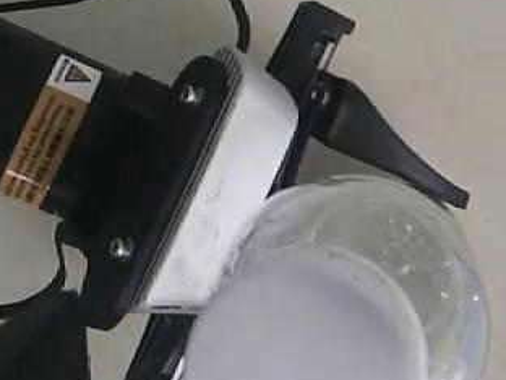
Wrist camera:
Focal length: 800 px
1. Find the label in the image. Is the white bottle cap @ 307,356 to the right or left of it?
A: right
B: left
A
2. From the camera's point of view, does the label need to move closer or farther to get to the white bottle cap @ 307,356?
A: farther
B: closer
B
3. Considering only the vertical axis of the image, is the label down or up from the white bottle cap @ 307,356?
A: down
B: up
B
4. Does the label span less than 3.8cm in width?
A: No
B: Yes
B
